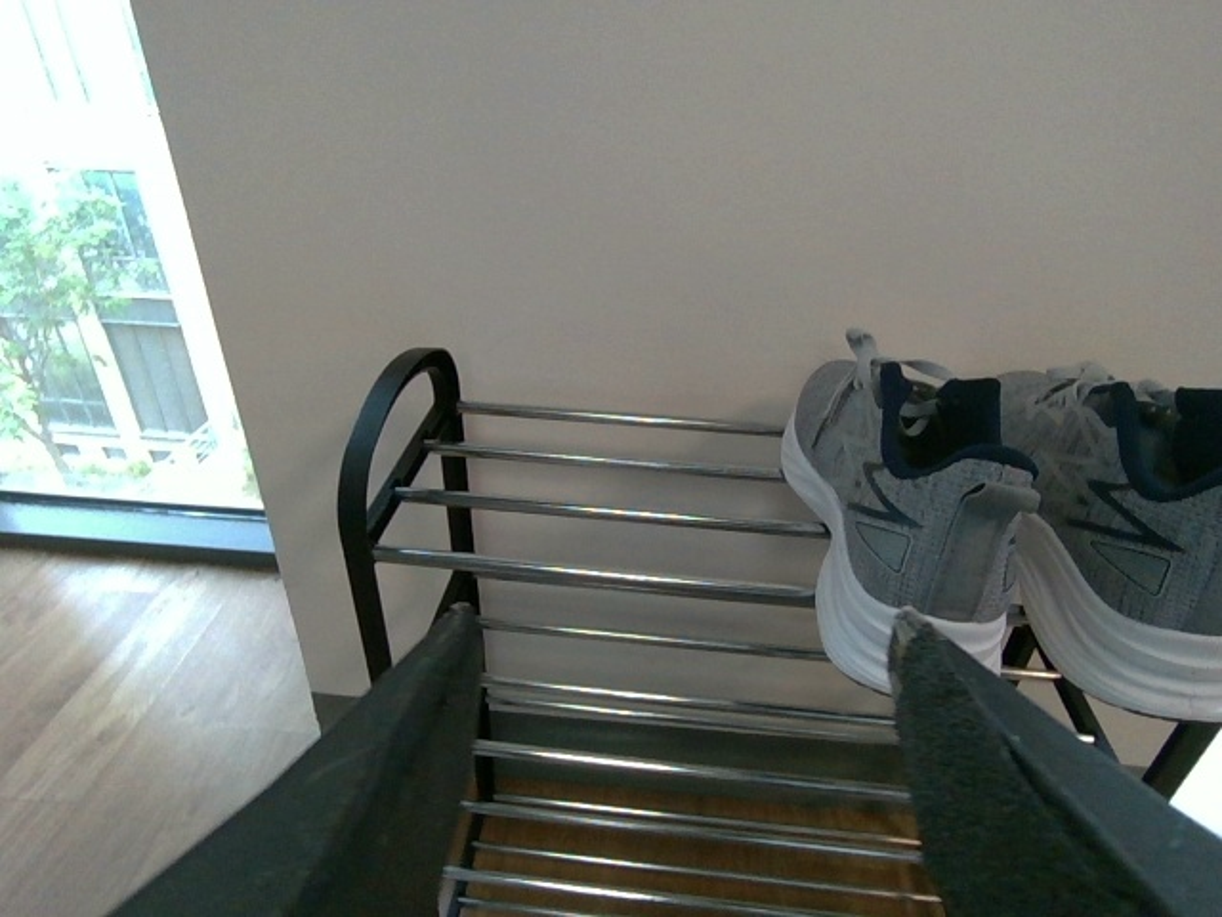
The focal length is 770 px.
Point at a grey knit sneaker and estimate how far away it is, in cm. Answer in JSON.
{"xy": [1121, 545], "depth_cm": 32.4}
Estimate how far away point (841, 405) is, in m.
0.426
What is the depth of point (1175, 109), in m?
0.458
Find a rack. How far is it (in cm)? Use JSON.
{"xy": [569, 835], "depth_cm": 74.9}
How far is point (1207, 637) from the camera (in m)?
0.297
